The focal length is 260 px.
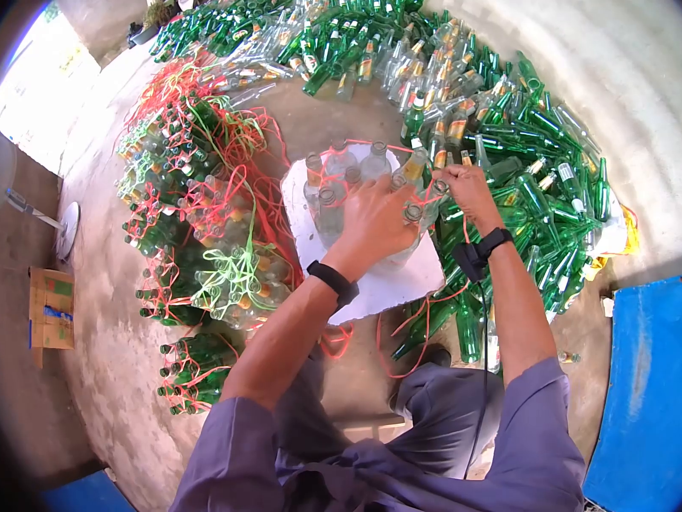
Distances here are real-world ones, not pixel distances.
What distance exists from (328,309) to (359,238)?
101mm

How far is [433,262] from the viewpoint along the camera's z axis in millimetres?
620

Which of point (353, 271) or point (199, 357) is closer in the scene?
point (353, 271)

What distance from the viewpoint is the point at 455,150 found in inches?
34.99

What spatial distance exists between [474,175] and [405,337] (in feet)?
1.817

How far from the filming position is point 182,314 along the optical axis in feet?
2.260

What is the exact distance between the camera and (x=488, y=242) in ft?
1.112

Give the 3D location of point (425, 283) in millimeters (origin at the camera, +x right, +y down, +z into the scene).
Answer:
(204, 66, 609)

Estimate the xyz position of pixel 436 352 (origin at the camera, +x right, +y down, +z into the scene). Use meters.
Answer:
(0.298, 0.307, 0.750)

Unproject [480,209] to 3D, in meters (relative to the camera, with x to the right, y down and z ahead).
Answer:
(0.209, -0.071, 0.353)

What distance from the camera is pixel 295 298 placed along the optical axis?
320 millimetres

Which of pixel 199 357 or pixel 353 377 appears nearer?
pixel 199 357

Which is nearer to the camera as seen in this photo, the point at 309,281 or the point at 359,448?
the point at 309,281

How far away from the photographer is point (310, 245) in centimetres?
64.8

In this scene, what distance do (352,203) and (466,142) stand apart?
779 mm

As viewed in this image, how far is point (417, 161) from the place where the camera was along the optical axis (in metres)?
0.419

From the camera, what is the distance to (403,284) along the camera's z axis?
61.1 centimetres

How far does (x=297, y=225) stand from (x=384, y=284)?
26.1cm

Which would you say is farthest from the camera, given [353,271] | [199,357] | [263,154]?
[263,154]

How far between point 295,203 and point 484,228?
1.557 ft

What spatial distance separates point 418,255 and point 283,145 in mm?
711

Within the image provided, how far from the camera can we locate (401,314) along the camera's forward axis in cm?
79.6

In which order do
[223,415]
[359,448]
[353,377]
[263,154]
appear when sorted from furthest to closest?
[263,154] > [353,377] > [359,448] > [223,415]
